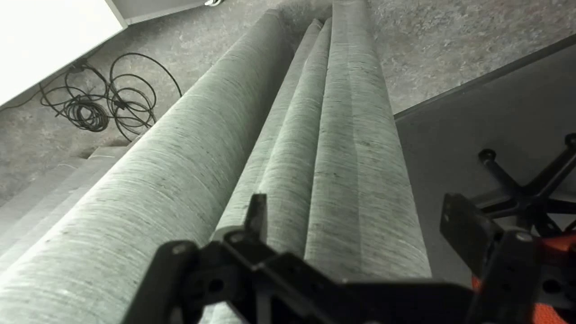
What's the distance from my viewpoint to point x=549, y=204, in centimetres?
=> 144.3 cm
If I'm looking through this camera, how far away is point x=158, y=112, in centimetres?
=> 172.4 cm
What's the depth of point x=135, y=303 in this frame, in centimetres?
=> 8.6 cm
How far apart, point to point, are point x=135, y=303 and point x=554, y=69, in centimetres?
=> 166.9 cm
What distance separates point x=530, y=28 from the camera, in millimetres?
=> 1244 mm
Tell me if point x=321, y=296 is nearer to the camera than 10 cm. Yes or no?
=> yes
